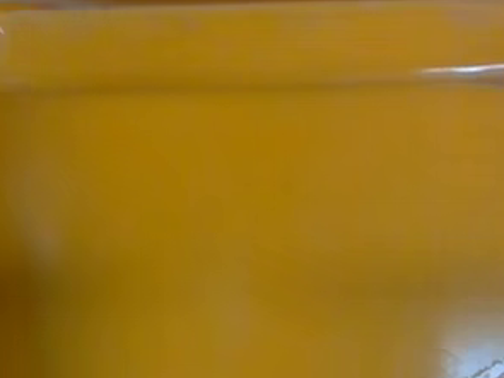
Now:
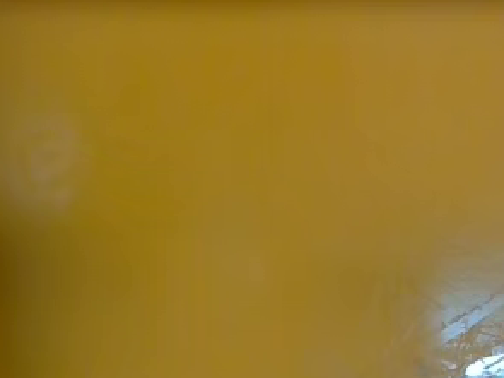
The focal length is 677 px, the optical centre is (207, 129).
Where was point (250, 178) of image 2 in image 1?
[279, 243]
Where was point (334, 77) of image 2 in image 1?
[356, 148]
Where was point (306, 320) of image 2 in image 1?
[334, 377]
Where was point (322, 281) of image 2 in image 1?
[348, 339]
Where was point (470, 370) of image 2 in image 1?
out of view
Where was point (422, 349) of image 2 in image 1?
out of view
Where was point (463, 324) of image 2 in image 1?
out of view
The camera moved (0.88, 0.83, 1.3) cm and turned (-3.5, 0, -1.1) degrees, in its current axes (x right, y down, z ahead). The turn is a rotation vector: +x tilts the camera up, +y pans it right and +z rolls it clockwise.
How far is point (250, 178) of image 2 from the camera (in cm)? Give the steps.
In image 1: (279, 243)
Lens distortion: small
With the camera's turn undone = (279, 243) rotated by (3.5, 0, 1.1) degrees = (277, 202)
Shift in x = 277 − 250 = 27 px
Pixels from centre = 277 − 207 = 70 px
Depth = (focal length × move right − pixels from centre × move ahead) / shift = (677 × 0.88 − 70 × 1.3) / 27 = (595.76 − 91) / 27 = 504.76 / 27 = 18.7 cm
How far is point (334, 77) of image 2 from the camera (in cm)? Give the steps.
In image 1: (356, 148)
Lens distortion: small
With the camera's turn undone = (356, 148) rotated by (3.5, 0, 1.1) degrees = (356, 109)
Shift in y = 109 − 77 = 32 px
Pixels from centre = 109 − 129 = -20 px
Depth = (focal length × move down − pixels from centre × move ahead) / shift = (677 × 0.83 − (-20) × 1.3) / 32 = (561.91 − (-26)) / 32 = 587.91 / 32 = 18.4 cm
